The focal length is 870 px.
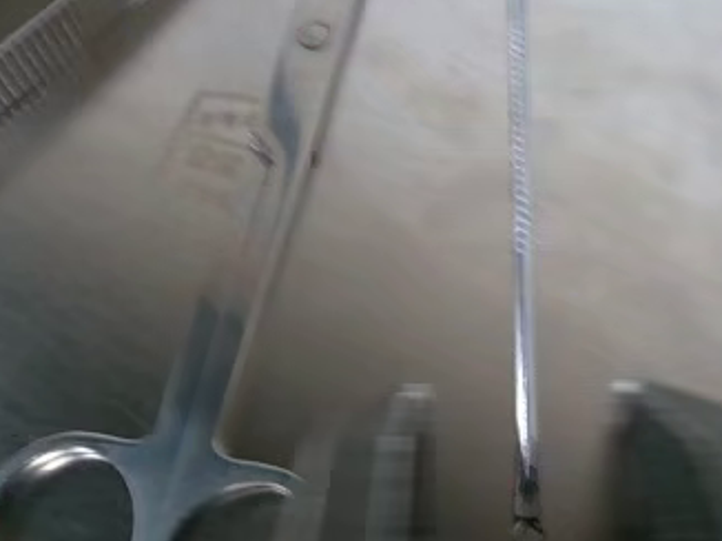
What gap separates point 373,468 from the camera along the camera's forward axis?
7.9 centimetres

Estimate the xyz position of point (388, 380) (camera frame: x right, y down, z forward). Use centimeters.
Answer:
(0.4, 1.4, 10.8)

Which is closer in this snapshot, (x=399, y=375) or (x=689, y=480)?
(x=689, y=480)

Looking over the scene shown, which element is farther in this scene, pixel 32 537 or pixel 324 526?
pixel 32 537

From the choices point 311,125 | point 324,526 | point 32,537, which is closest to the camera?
point 324,526

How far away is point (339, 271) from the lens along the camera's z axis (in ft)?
0.38

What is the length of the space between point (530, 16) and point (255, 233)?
0.196ft

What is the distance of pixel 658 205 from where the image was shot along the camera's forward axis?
0.12 meters

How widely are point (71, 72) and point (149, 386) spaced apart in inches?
2.24

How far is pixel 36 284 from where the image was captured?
12.2 cm

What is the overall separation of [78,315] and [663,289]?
77 mm

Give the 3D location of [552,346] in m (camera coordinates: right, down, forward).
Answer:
(0.025, 0.010, 0.110)

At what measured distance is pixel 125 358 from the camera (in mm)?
114

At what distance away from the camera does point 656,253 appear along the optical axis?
0.12 metres

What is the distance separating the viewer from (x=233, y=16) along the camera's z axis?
0.14 meters

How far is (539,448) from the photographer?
104 mm

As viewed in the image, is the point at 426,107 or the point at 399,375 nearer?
the point at 399,375

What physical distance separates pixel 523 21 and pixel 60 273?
0.08m

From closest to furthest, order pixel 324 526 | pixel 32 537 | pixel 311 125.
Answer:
pixel 324 526 < pixel 32 537 < pixel 311 125

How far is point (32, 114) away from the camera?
0.451ft

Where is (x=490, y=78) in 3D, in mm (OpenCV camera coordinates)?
(20, -30, 137)

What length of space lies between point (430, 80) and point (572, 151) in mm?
25

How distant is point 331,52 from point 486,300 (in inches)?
1.97
